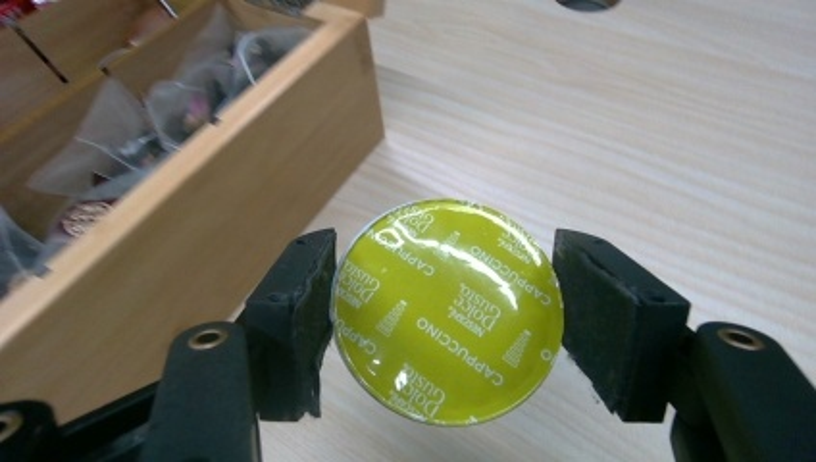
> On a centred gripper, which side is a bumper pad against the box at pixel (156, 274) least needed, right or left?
right
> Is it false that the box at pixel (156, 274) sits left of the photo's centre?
no
